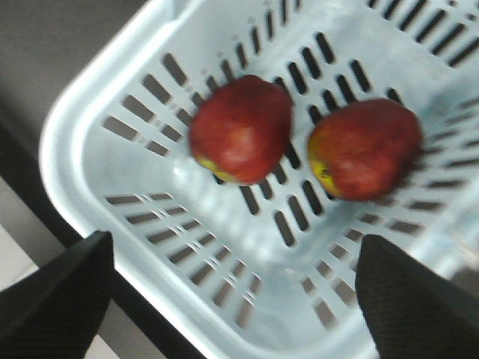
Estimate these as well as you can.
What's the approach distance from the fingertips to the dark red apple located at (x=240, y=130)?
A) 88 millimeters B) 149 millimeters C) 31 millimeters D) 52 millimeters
B) 149 millimeters

